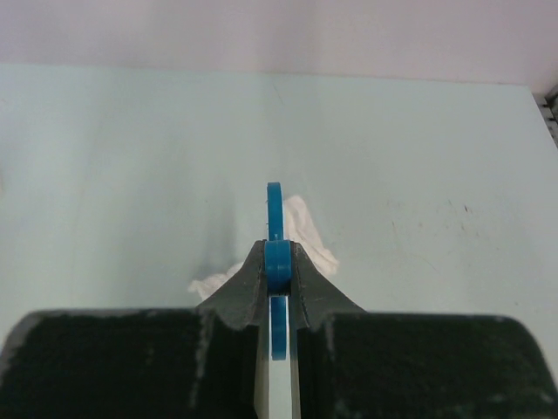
**Question:** What distance separates the spot at pixel (87, 222) from the spot at pixel (125, 298) (centimetres)?
**Answer:** The spot at pixel (125, 298) lies at a distance from the spot at pixel (87, 222) of about 11.0 cm.

**Question:** Could you estimate how far the spot at pixel (211, 106) is from the camera (centimetres)?
**Answer:** The range from the camera to the spot at pixel (211, 106) is 50.3 cm.

**Question:** What's the depth to the spot at pixel (132, 132) (centimetres)?
**Answer:** The depth of the spot at pixel (132, 132) is 47.4 cm.

**Question:** Looking at this photo, what's the depth of the spot at pixel (69, 70) (centimetres)?
**Answer:** The depth of the spot at pixel (69, 70) is 52.2 cm.

**Question:** Estimate the camera's range to the spot at pixel (125, 298). (Unit: centimetres)
**Answer:** In this image, the depth of the spot at pixel (125, 298) is roughly 36.9 cm.

**Question:** How far into the scene is the spot at pixel (146, 200), counting from the camera (centimetres)?
**Answer:** Looking through the camera, the spot at pixel (146, 200) is about 42.6 cm away.

**Question:** which one is more distant the spot at pixel (267, 122) or the spot at pixel (87, 222)
**Answer:** Comparing the spot at pixel (87, 222) and the spot at pixel (267, 122), the more distant object is the spot at pixel (267, 122).

**Question:** The spot at pixel (69, 70) is how far from the spot at pixel (146, 200) (centimetres)?
**Answer:** The segment joining the spot at pixel (146, 200) and the spot at pixel (69, 70) has a length of 27.3 cm.

